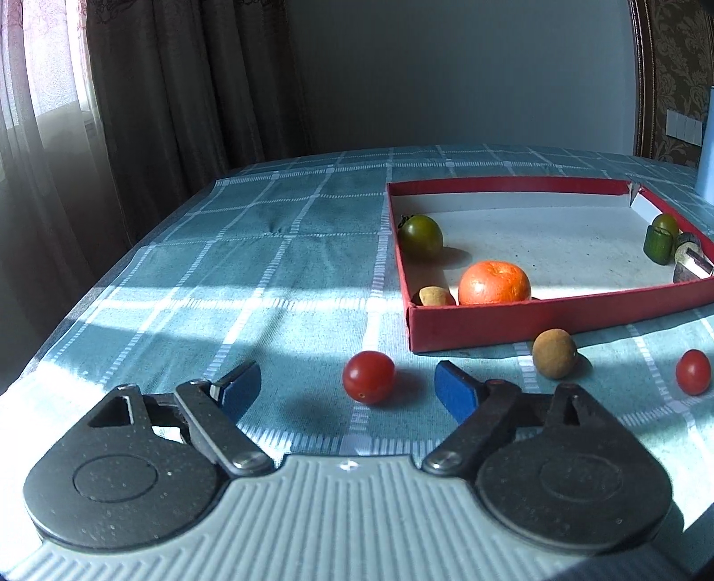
Query: Considering only the image's vertical axis, to reach the teal checked cloth at 268,268, which way does the red cherry tomato at 368,383 need to move?
Result: up
Query: From the camera's view, does the teal checked cloth at 268,268 sit to the right or to the left of the red tray at 558,320?
Result: left
Query: Which way, left or right, should the brown longan at 554,353 be dragged across the image to reach the red cherry tomato at 368,383?
Result: left
Query: Thinking about the green tomato at 421,236, would the brown longan at 554,353 need to go farther away from the camera or closer to the camera to end up in the same spot?
Result: farther
Query: Looking at the green tomato at 421,236, would the red cherry tomato at 368,383 have to come closer to the camera or go farther from it to end up there?
Result: farther
